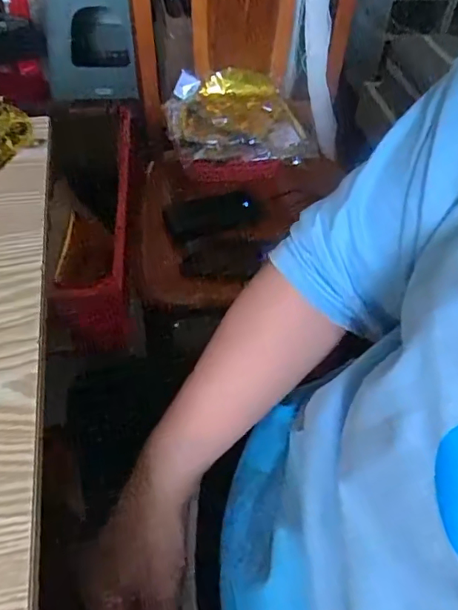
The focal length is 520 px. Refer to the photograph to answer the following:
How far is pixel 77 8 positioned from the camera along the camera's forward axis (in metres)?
1.82

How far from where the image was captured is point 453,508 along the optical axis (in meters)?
0.20

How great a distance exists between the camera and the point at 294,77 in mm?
1050

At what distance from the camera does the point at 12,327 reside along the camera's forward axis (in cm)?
31.4

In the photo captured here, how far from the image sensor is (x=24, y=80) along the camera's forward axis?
2363 millimetres

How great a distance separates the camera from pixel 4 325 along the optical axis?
315mm

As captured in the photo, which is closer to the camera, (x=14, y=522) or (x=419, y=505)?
(x=419, y=505)

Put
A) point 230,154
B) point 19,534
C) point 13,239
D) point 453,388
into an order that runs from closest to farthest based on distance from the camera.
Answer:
point 453,388 → point 19,534 → point 13,239 → point 230,154

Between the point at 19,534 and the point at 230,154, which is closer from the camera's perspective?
the point at 19,534

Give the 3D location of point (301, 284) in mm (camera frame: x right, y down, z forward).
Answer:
(52, -16, 370)

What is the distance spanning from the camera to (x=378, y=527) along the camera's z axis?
0.829ft

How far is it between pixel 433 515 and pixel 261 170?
75.4 cm

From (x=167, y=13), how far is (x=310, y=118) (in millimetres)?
1013

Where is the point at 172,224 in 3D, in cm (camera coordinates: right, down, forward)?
(-9.6, -13.8, 87.4)

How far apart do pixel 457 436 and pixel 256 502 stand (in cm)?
20.3

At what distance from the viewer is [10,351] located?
11.97 inches

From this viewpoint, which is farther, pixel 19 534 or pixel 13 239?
pixel 13 239

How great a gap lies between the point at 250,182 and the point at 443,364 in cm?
72.9

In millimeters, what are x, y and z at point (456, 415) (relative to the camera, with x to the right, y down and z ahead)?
(86, 41, 200)

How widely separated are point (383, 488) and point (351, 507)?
0.04m

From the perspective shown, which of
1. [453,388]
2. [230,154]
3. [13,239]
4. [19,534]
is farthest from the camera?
[230,154]

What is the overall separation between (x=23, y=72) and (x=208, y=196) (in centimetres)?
192.5

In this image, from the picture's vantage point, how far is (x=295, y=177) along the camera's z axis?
3.021 feet
